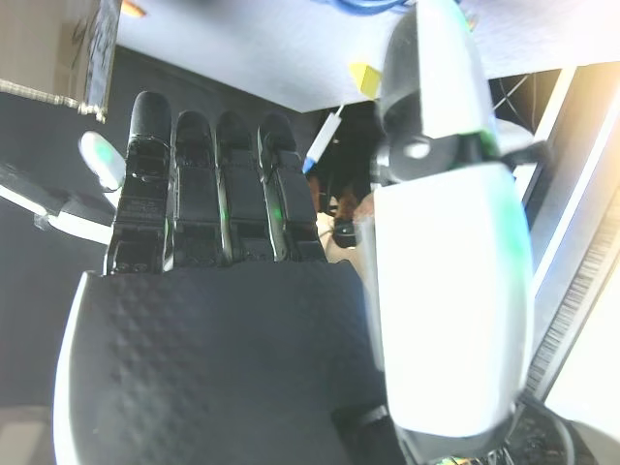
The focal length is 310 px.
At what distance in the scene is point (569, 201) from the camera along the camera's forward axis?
0.398m

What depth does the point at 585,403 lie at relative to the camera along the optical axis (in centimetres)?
34.1

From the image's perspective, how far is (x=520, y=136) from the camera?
80.7cm

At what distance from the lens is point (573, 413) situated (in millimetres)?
348

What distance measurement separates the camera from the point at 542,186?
0.436 metres

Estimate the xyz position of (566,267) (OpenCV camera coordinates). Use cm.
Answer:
(32.8, 2.4, 38.5)

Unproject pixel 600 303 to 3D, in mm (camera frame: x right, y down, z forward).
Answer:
(339, 64, 346)

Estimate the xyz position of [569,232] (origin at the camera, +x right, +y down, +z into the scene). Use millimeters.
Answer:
(338, -22, 392)

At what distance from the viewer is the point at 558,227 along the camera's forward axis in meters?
0.405

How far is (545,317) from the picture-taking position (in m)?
0.394

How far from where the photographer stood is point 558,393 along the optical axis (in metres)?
0.364

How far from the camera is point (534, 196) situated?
1.456 feet
